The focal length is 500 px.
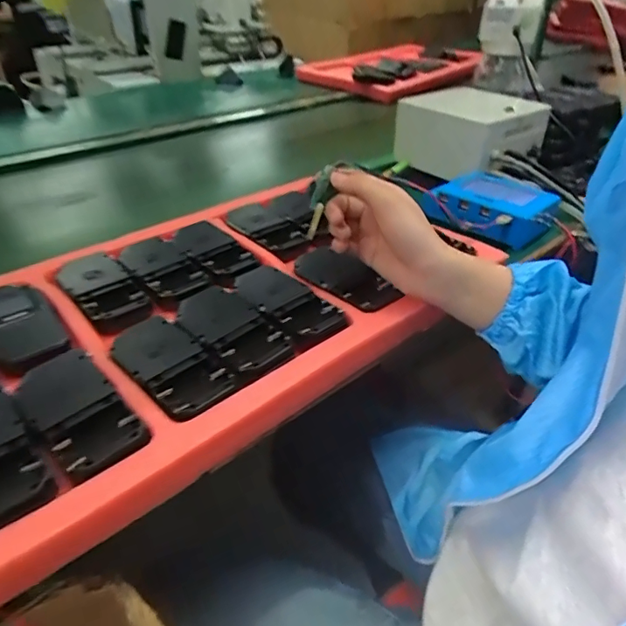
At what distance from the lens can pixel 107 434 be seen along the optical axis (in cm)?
32.5

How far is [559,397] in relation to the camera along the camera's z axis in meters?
0.296

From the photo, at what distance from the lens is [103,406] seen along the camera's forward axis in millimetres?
337

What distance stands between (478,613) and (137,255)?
0.427 meters

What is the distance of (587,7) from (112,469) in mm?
2263

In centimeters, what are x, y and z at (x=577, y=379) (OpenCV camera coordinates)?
(15.3, 3.8, 28.9)

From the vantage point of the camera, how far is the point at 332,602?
0.470m

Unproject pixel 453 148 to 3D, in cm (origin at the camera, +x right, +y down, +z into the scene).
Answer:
(18.9, -22.2, 67.1)

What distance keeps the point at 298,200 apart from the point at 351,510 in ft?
1.297

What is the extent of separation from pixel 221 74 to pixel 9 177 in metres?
0.732

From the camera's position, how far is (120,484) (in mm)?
293

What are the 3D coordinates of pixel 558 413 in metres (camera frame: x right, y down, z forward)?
(0.142, 0.058, 0.289)

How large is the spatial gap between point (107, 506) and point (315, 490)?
15.48 inches

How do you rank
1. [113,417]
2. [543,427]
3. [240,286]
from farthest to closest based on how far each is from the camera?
[240,286], [113,417], [543,427]

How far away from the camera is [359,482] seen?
647 mm

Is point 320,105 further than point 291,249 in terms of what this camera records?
Yes

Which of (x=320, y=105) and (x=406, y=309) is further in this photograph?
(x=320, y=105)

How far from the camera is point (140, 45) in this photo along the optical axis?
4.208ft

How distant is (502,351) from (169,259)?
325 millimetres

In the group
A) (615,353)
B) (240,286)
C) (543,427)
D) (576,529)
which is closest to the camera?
(615,353)

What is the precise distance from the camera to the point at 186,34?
4.374 ft

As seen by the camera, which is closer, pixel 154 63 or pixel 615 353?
pixel 615 353

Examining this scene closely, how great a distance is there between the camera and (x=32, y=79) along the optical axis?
145.5 cm
